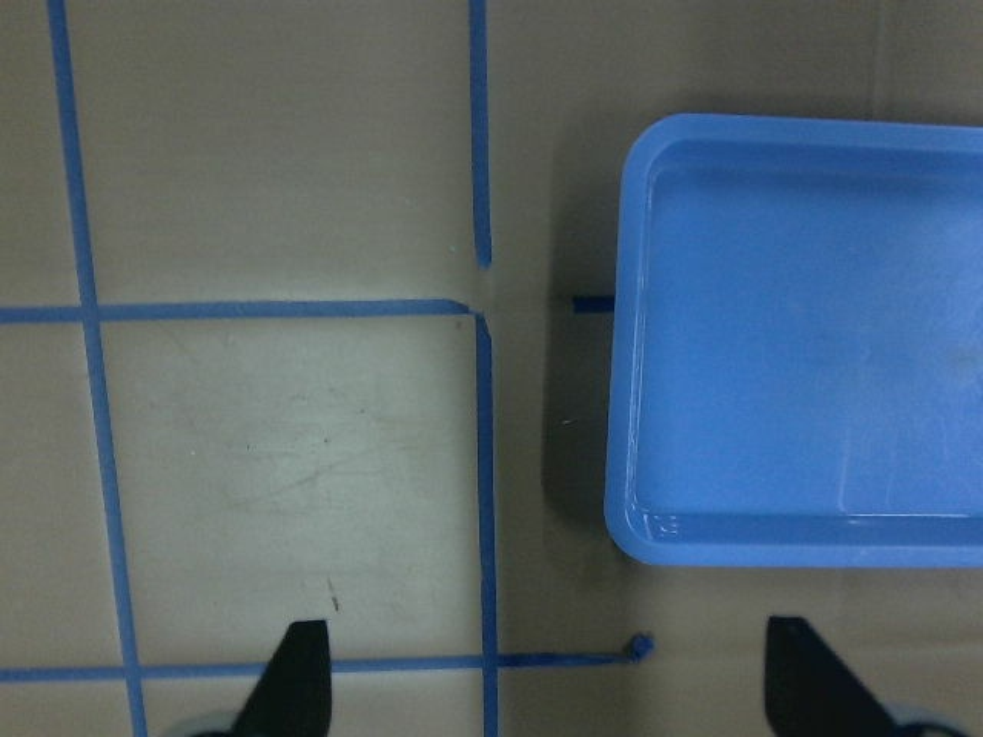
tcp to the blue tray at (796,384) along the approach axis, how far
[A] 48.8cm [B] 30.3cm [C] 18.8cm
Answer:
B
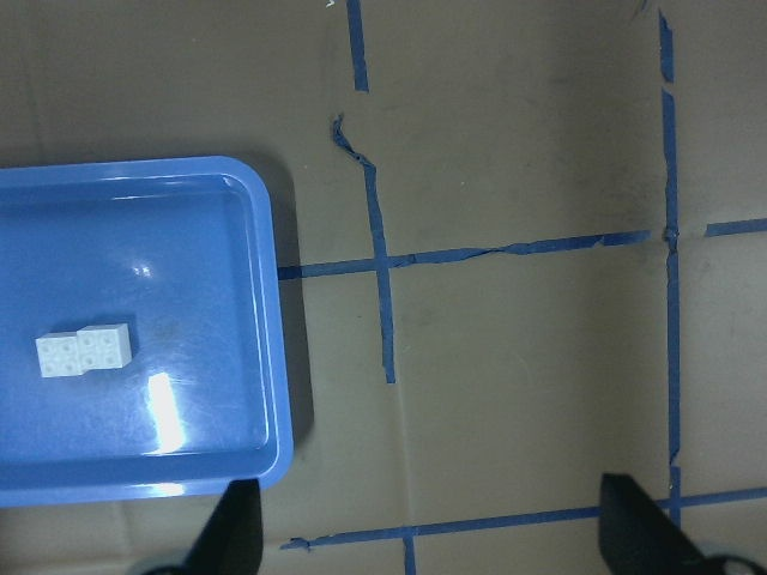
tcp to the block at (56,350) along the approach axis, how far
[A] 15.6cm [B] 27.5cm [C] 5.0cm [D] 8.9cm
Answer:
B
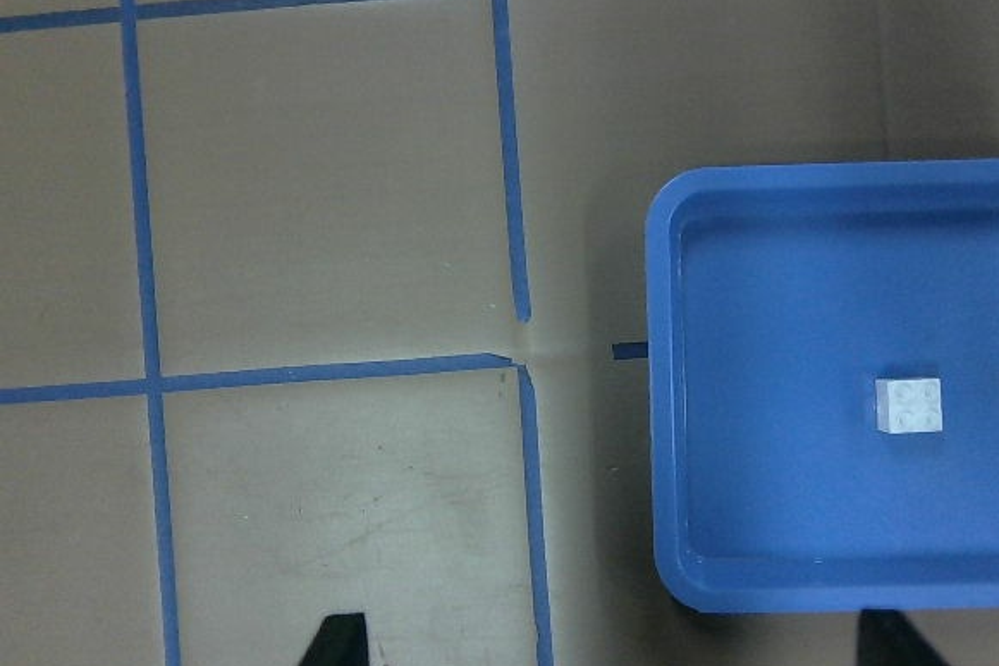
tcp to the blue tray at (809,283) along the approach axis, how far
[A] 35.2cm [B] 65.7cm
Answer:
A
